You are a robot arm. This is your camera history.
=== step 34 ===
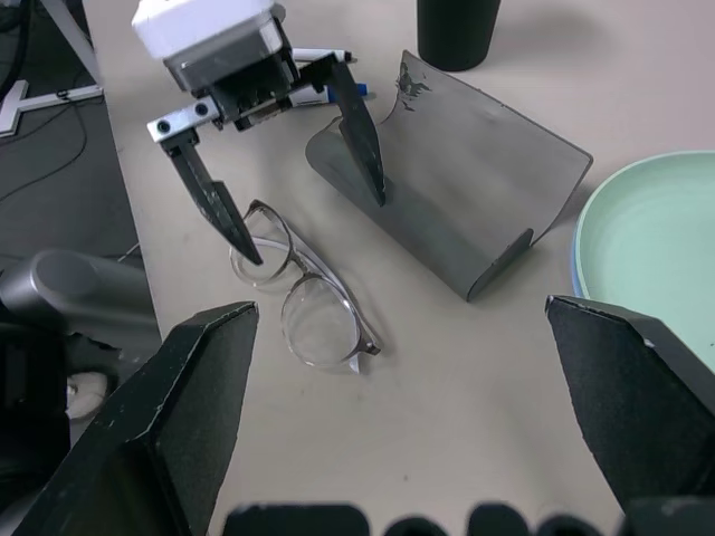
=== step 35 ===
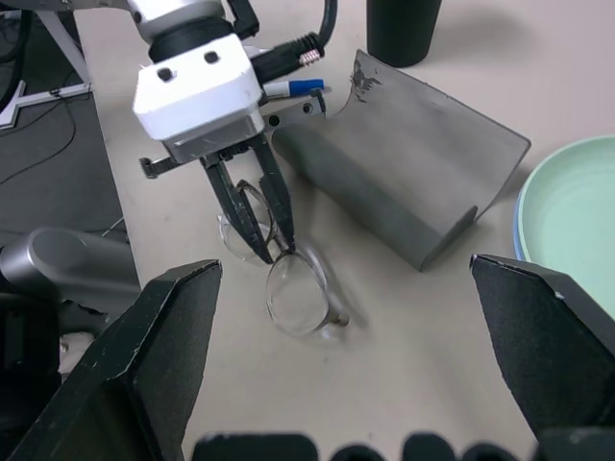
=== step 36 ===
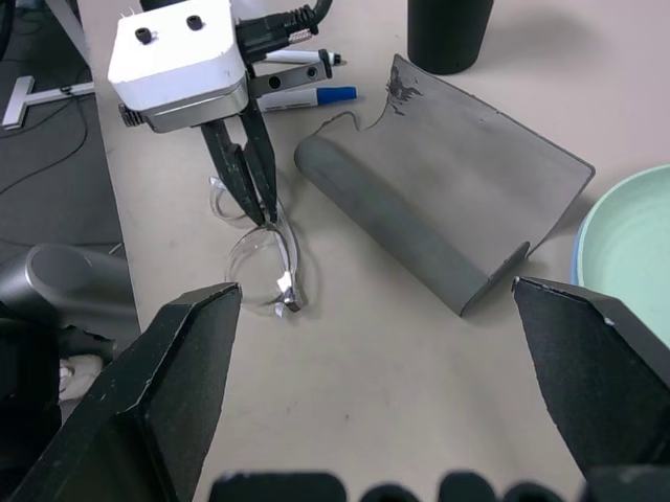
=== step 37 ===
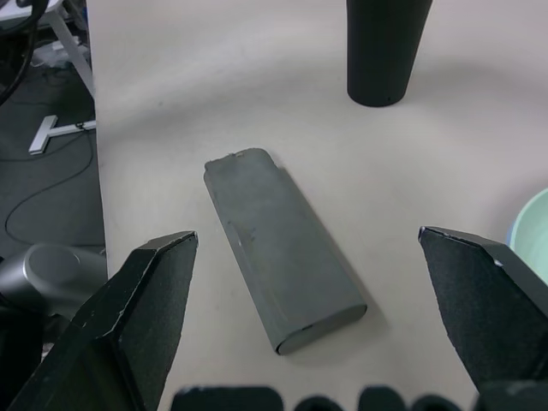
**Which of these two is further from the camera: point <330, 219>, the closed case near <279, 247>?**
point <330, 219>

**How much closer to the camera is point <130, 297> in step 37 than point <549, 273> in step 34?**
20.0 cm

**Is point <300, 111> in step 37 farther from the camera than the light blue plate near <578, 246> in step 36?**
yep

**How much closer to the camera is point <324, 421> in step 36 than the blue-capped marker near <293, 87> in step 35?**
12.3 cm

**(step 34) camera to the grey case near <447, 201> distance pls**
approximately 28.6 cm

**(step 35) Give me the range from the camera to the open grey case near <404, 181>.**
approximately 27.3 cm

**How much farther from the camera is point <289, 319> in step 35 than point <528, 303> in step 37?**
18.0 cm

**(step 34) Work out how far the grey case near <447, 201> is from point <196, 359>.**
approximately 23.9 cm

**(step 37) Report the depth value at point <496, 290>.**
approximately 7.0 cm

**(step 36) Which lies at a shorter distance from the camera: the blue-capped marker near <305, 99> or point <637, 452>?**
point <637, 452>

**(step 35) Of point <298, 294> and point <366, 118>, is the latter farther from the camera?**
yep

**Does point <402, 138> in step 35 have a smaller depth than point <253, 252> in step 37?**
nope

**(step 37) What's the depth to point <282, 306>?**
approximately 18.6 cm

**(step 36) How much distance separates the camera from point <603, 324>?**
approximately 7.2 cm

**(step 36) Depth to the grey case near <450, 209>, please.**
approximately 26.6 cm

